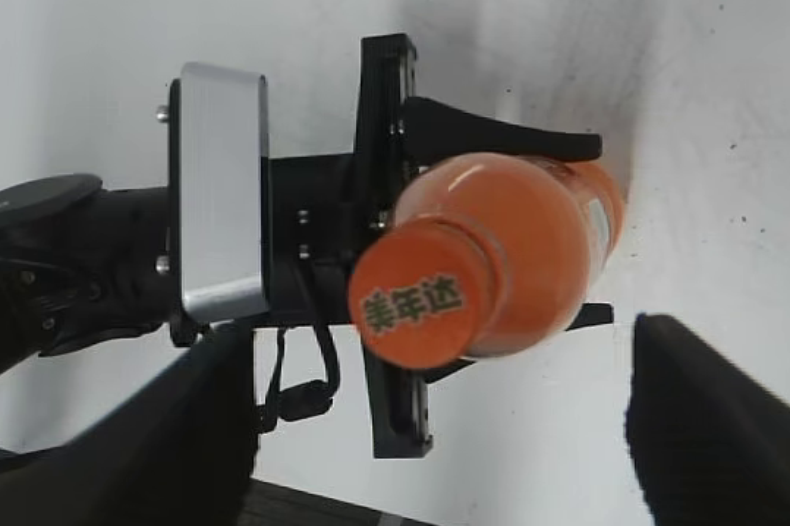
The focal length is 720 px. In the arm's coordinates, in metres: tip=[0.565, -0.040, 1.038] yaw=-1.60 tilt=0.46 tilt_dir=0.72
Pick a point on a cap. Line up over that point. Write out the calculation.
Cap: at (425, 295)
Spot straight below the gripper: (491, 329)
Gap right in the picture ~ -0.012 m
Gap up in the picture ~ 0.008 m
Picture right, in the arm's axes = (cos(yaw), sin(yaw)) = (cos(-1.60), sin(-1.60)) = (-0.029, -1.000)
Picture up, in the arm's axes = (-sin(yaw), cos(yaw)) = (1.000, -0.029)
Move = gap right * picture right + gap up * picture up = -0.012 * (-0.029, -1.000) + 0.008 * (1.000, -0.029) = (0.008, 0.012) m
Goal = tip + move = (0.565, -0.040) + (0.008, 0.012) = (0.573, -0.028) m
Distance to move = sqrt(0.008**2 + 0.012**2) = 0.014 m
Lined up before moving (within 0.02 m)? 0.014 < 0.02, so yes
